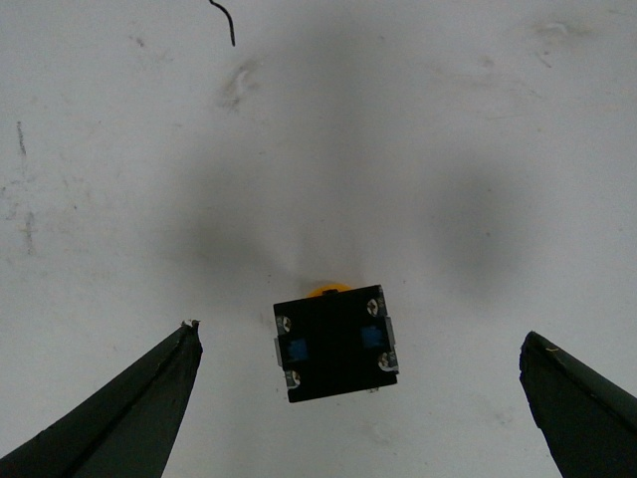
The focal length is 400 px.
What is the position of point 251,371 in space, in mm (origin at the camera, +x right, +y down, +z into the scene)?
(-32, 60, 188)

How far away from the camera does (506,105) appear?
203 mm

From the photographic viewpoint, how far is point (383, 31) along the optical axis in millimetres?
211

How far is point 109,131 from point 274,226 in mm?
101

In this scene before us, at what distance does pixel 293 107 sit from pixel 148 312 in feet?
0.414

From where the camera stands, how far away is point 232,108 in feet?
0.678

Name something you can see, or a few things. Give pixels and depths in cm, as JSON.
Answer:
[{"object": "yellow button", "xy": [335, 342], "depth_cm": 11.8}]

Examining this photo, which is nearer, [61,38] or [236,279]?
[236,279]

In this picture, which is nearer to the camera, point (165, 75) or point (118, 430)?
point (118, 430)

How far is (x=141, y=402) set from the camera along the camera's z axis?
0.074m

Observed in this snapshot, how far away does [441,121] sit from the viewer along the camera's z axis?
20.3 cm

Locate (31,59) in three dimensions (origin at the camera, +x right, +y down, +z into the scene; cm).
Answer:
(-15.7, -10.1, 21.4)

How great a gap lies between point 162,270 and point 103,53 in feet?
0.408

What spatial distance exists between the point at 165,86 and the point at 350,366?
0.177m

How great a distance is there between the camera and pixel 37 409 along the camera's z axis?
189mm

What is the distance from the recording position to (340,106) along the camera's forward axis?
0.205 meters

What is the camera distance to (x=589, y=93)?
0.203m

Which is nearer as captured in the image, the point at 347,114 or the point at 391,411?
the point at 391,411
